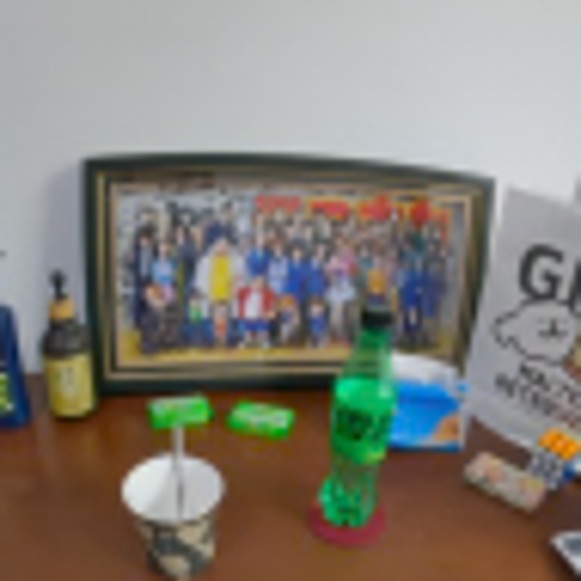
From the lens, the spot at (577,455) is about 646 mm away.
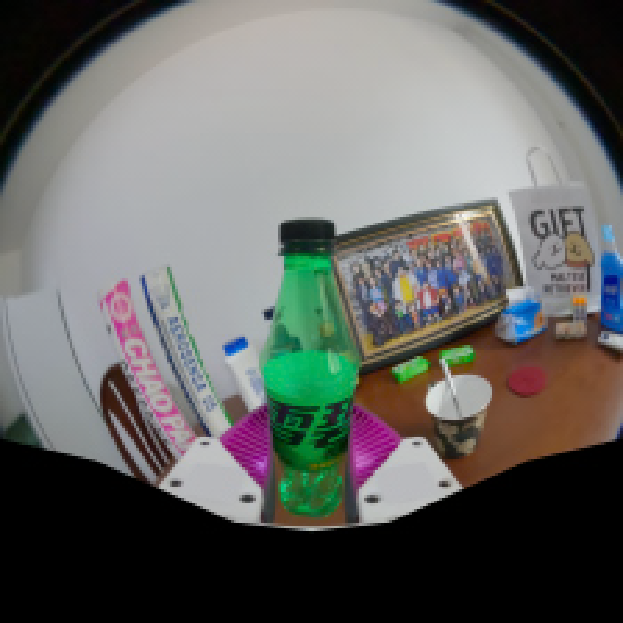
From the lens, the spot at (476,212) is about 561 mm away.
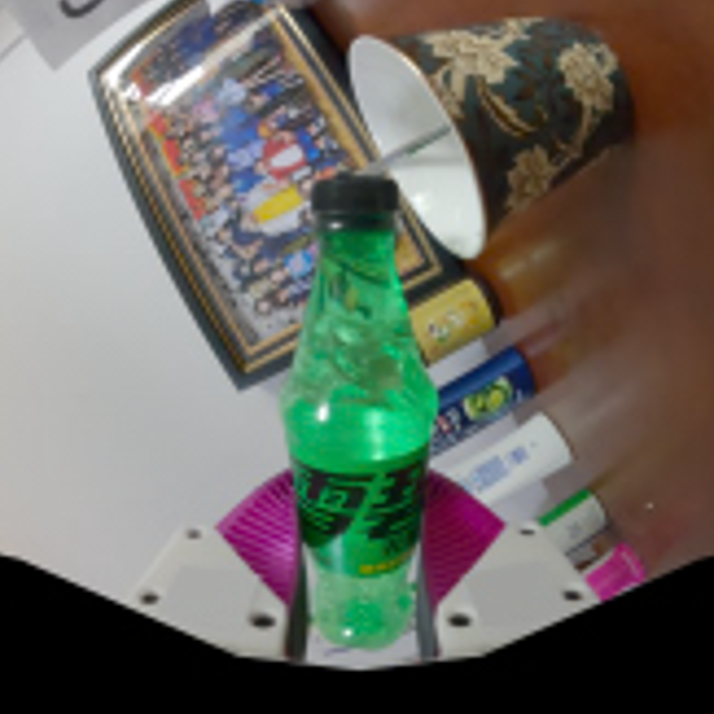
From the lens, the spot at (238,484) is about 651 mm away.
